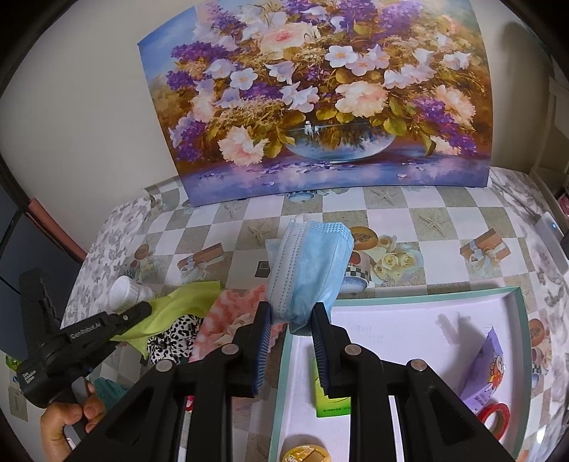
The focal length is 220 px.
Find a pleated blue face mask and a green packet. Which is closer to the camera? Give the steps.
Pleated blue face mask: at (309, 260), depth ≈ 12.1 cm
Green packet: at (338, 406), depth ≈ 15.9 cm
Comparison: 12.1 < 15.9
Answer: pleated blue face mask
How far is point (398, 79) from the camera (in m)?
0.208
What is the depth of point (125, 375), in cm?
24.7
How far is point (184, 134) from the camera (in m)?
0.322
